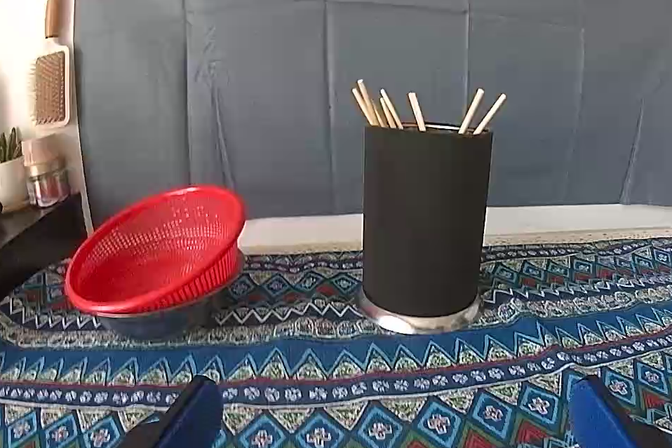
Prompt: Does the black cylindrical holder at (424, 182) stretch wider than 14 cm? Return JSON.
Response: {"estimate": false}

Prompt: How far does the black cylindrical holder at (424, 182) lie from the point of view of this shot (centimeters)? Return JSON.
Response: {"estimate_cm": 32.1}

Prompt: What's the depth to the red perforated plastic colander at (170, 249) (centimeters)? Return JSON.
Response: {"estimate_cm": 41.0}

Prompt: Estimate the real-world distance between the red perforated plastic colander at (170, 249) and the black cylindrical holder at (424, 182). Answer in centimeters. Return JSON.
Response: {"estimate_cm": 27.4}

